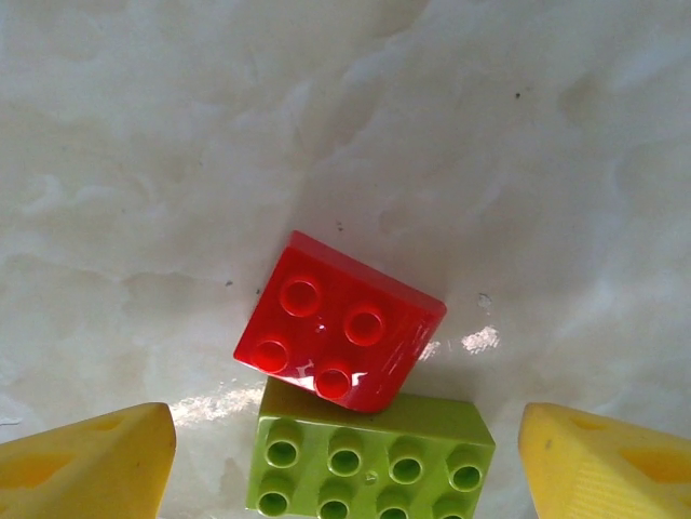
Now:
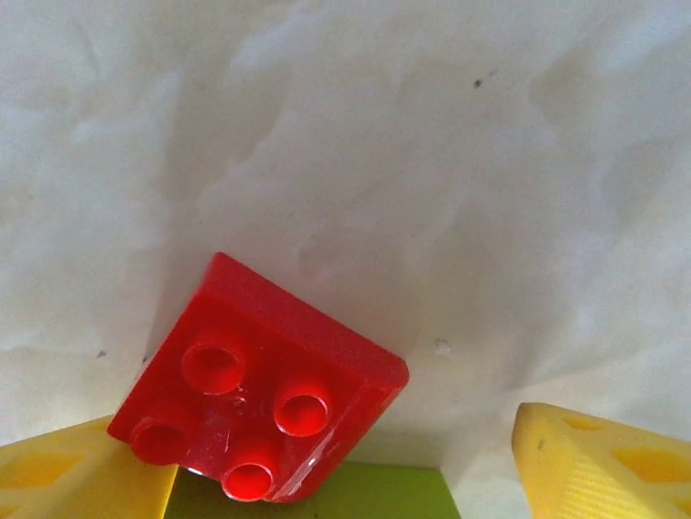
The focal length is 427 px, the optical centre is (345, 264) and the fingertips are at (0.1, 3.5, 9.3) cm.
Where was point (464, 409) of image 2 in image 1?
[500, 355]
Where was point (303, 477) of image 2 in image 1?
[370, 387]
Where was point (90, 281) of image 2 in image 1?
[229, 227]
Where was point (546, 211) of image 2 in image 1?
[570, 195]
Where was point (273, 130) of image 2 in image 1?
[368, 123]
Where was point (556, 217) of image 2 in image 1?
[578, 200]
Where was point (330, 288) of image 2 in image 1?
[398, 244]
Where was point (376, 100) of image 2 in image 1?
[442, 105]
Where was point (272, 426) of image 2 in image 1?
[344, 341]
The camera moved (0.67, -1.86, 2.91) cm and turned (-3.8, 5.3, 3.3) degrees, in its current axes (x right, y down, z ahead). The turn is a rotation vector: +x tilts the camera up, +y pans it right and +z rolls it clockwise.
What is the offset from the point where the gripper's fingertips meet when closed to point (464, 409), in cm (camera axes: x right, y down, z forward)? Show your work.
Match in image 1: (500, 355)
Lens distortion: small
Corrected for the turn = (500, 355) rotated by (3.8, -5.3, -3.3) degrees = (459, 316)
Disparity in y = 316 − 409 = -93 px
Pixels from centre = 316 − 264 = 52 px
Depth = (focal length × move down − pixels from centre × move ahead) ÷ disparity = (427 × (-1.86) − 52 × 2.91) ÷ (-93) = (-794.22 − 151.32) ÷ (-93) = -945.54 ÷ (-93) = 10.2 cm
Right of the camera = (x − centre x) × depth ÷ focal length = (464 − 345) × 10.2 ÷ 427 = 2.8 cm
Down from the camera = (y − centre y) × depth ÷ focal length = (409 − 264) × 10.2 ÷ 427 = 3.5 cm
From the fingertips = (right, down, depth) − fingertips = (2.8, 3.5, 10.2) − (0.1, 3.5, 9.3) = (2.7, 0.0, 0.9) cm
Is that point where the fingertips would close? maybe
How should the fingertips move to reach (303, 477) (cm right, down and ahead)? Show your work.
Match in image 1: (370, 387)
Lens distortion: small
Corrected for the turn = (370, 387) rotated by (3.8, -5.3, -3.3) degrees = (336, 356)
Disparity in y = 356 − 477 = -121 px
Pixels from centre = 356 − 264 = 92 px
Depth = (focal length × move down − pixels from centre × move ahead) ÷ disparity = (427 × (-1.86) − 92 × 2.91) ÷ (-121) = (-794.22 − 267.72) ÷ (-121) = -1061.94 ÷ (-121) = 8.8 cm
Right of the camera = (x − centre x) × depth ÷ focal length = (303 − 345) × 8.8 ÷ 427 = -0.9 cm
Down from the camera = (y − centre y) × depth ÷ focal length = (477 − 264) × 8.8 ÷ 427 = 4.4 cm
From the fingertips = (right, down, depth) − fingertips = (-0.9, 4.4, 8.8) − (0.1, 3.5, 9.3) = (-1.0, 0.9, -0.5) cm
Is that point where the fingertips would close? yes
